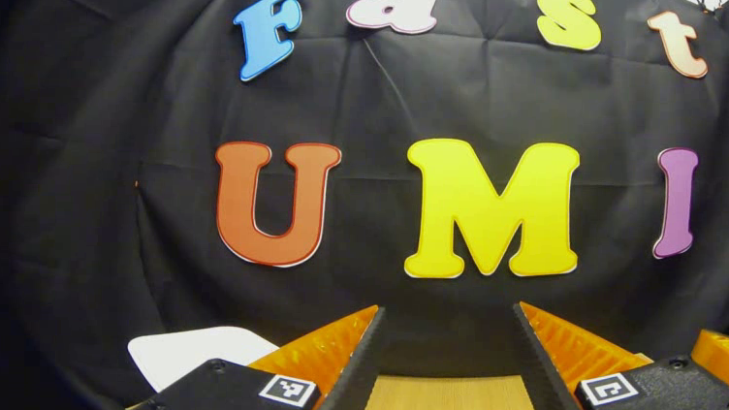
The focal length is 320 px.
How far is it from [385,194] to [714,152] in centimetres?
78.4

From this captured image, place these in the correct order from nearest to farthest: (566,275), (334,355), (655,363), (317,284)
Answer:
(655,363) → (334,355) → (566,275) → (317,284)

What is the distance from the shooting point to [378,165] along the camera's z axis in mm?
553

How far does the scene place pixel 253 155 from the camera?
622 mm

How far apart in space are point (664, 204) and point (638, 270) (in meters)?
0.168

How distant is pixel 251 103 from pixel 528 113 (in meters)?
0.593

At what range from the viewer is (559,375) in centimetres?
7.0

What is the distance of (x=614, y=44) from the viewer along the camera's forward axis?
446mm

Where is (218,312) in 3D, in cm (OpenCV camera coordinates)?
(-35.9, 28.1, 63.0)

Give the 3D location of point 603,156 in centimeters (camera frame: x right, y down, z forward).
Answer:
(43.6, -9.8, 44.1)

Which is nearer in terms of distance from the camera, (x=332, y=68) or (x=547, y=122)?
(x=547, y=122)

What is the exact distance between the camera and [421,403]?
1.740ft

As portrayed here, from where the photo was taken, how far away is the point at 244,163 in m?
0.626

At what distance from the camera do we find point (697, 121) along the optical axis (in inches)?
14.54

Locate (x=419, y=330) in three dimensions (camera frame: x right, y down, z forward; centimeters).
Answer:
(8.5, 26.1, 52.0)

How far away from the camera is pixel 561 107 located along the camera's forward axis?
47.7cm

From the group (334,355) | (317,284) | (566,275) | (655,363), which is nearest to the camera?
(655,363)

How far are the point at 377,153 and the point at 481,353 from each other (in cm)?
46.9

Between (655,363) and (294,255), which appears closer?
(655,363)

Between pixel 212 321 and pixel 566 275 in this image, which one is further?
pixel 212 321

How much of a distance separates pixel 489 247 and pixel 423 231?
11.8 cm

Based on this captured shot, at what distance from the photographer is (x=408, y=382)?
0.597 metres

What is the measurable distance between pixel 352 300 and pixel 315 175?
0.883ft
